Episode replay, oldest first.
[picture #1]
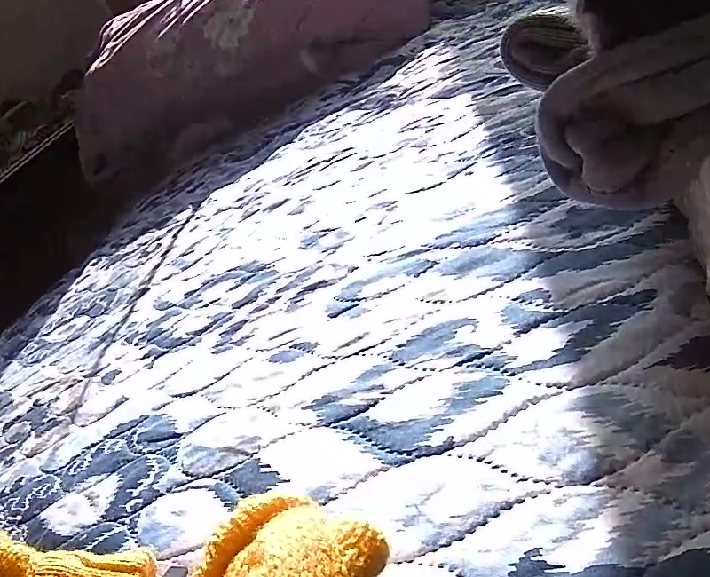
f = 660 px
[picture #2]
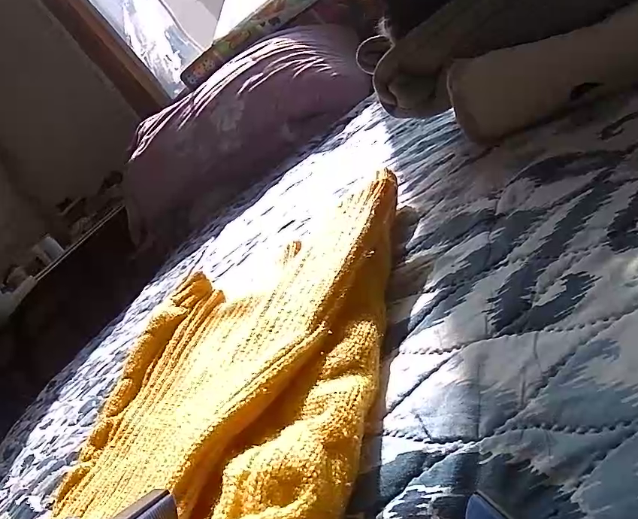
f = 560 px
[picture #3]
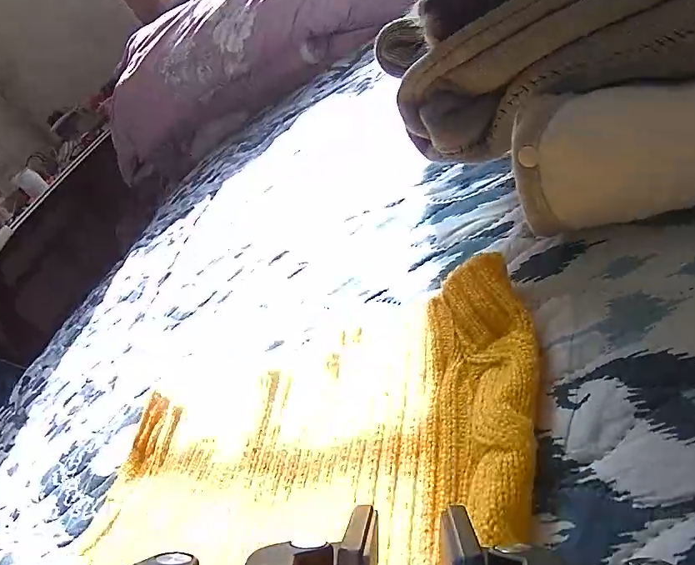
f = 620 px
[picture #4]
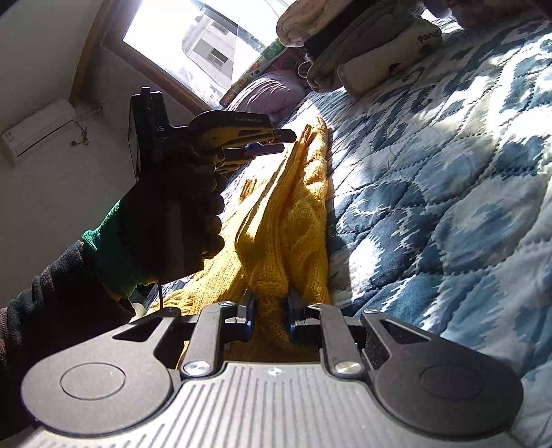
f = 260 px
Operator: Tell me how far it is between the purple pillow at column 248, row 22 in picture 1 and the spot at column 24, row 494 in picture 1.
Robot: around 34.5 inches
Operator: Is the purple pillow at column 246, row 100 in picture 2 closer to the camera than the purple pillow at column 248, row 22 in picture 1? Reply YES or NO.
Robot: NO
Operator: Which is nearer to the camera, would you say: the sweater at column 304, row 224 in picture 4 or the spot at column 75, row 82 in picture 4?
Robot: the sweater at column 304, row 224 in picture 4
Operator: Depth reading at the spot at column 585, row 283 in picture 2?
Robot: around 7.2 inches
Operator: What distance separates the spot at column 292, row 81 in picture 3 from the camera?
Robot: around 44.6 inches
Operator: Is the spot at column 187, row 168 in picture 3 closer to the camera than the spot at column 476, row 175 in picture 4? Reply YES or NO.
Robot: NO
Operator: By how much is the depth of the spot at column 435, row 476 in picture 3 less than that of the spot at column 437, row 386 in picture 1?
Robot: 3.3 inches
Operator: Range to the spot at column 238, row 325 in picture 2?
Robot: around 10.3 inches
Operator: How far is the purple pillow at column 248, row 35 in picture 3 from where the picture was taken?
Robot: around 43.0 inches
